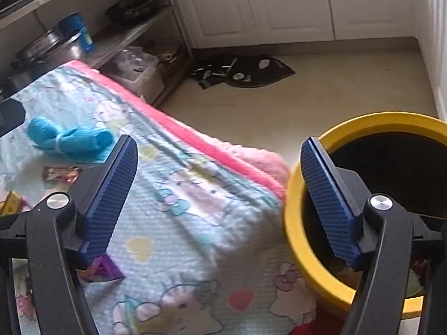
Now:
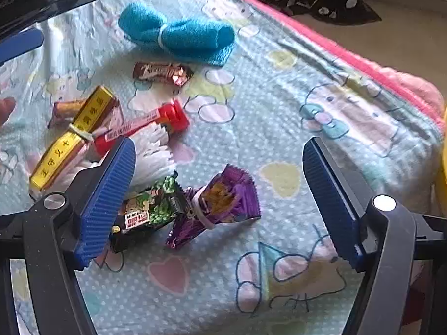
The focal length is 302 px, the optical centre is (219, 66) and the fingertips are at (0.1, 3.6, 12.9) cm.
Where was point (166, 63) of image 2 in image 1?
[64, 165]
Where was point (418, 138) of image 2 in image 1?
[249, 206]
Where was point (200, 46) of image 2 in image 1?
[86, 149]
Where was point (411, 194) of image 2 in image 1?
[254, 251]
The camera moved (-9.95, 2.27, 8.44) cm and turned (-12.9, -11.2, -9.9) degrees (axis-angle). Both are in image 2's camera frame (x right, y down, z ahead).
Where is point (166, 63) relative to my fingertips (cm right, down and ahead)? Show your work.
Match in image 1: (64, 165)
Lens distortion: too large to triangulate
Depth ≈ 35.8 cm
Right of the camera = (x - centre x) × depth / focal length = (166 - 219) × 35.8 / 302 = -6.3 cm
Down from the camera = (y - centre y) × depth / focal length = (63 - 66) × 35.8 / 302 = -0.4 cm
From the fingertips = (right, down, depth) - fingertips = (-6.3, -0.4, 35.8) - (0.1, 3.6, 12.9) = (-6.4, -4.0, 22.9) cm
Would closing now pinch that exact spot? no
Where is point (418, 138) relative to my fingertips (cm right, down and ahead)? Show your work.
Match in image 1: (249, 206)
Lens distortion: too large to triangulate
Depth ≈ 20.5 cm
Right of the camera ≈ 16.5 cm
Down from the camera ≈ 5.9 cm
From the fingertips = (right, down, depth) - fingertips = (16.5, 5.9, 20.5) - (0.1, 3.6, 12.9) = (16.4, 2.3, 7.6) cm
Would closing now pinch that exact spot? no
